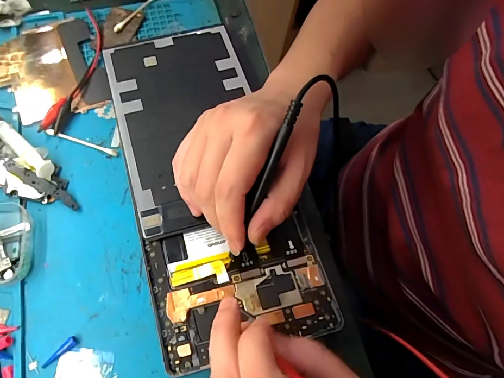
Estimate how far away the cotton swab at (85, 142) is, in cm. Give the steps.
Endpoints: (47, 130), (118, 154)
Actual size ≈ 6.6 cm
Size in pixels = √((118 - 47)² + (154 - 130)²) = 75 px
Focal length ≈ 340 px
Depth = focal length · actual size / size in pixels = 340 · 6.6 / 75 = 29.9 cm
